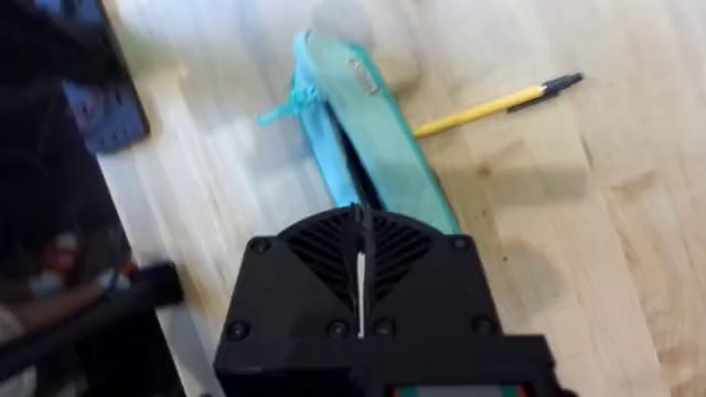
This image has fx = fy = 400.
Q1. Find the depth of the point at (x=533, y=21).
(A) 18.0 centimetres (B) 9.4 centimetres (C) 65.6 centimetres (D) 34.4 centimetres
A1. (D) 34.4 centimetres

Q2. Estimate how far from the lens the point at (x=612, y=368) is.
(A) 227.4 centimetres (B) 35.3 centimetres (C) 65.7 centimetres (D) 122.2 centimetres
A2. (B) 35.3 centimetres

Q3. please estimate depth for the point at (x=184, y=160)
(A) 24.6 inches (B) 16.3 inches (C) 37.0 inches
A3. (B) 16.3 inches

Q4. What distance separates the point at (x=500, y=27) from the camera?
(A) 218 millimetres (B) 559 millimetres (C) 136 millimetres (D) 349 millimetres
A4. (D) 349 millimetres

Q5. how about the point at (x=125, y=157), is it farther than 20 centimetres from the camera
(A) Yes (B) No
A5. (A) Yes

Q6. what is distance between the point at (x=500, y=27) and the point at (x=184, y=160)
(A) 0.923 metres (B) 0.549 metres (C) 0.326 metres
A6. (C) 0.326 metres

